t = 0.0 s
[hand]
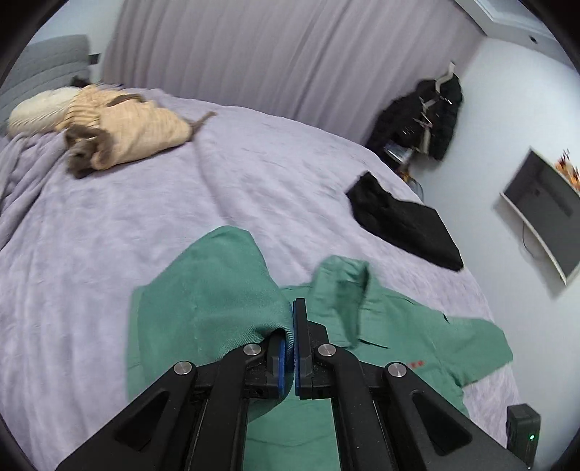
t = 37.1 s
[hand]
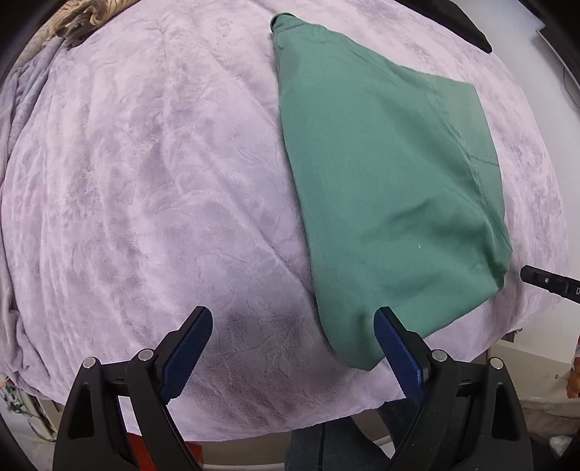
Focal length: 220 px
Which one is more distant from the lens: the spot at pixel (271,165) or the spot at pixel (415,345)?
the spot at pixel (271,165)
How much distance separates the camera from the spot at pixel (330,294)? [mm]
roughly 130 mm
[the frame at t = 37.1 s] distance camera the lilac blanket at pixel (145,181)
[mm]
roughly 130 mm
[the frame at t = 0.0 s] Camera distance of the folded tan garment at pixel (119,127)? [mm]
roughly 374 mm
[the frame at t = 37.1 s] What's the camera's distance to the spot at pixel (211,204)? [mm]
roughly 133 mm
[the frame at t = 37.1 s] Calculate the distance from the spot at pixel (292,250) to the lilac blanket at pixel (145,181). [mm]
roughly 115 mm
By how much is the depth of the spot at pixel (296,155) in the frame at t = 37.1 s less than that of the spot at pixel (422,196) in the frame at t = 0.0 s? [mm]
1520 mm
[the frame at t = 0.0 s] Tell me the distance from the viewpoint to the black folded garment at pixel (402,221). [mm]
roughly 554 mm
